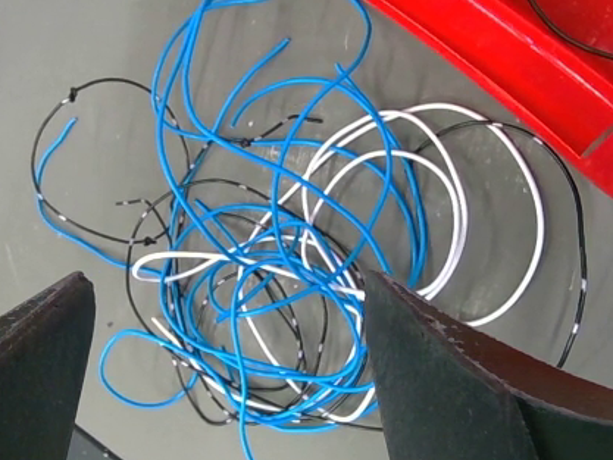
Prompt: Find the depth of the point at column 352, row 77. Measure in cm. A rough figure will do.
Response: 23 cm

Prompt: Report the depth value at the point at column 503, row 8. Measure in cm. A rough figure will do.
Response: 16 cm

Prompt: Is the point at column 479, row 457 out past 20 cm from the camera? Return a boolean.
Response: False

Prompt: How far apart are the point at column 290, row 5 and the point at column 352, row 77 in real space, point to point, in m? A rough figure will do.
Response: 0.04 m

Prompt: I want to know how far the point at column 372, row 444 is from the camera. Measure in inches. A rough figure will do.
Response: 9 in

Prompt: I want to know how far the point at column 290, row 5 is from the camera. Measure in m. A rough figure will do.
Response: 0.24 m

